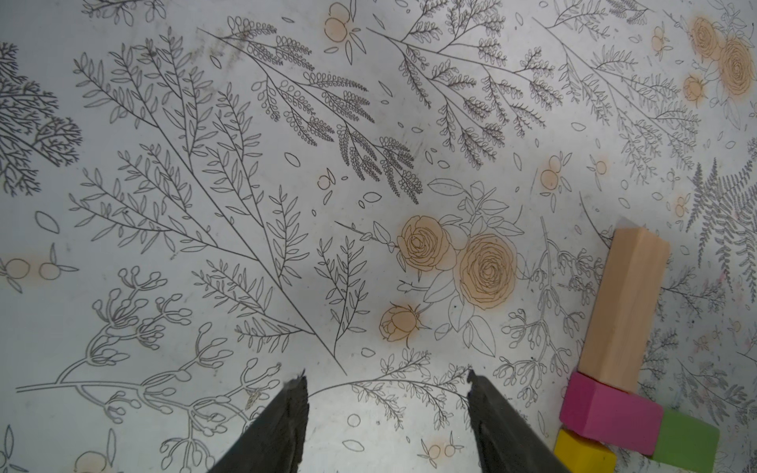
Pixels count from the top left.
Question: Do we move right or left to line up with the tan block seen at (x=627, y=306)?
Answer: Right

Question: how far do the fingers have to go forward to get to the tan block seen at (x=627, y=306)
Measure in centimetres.
Answer: 5.7 centimeters

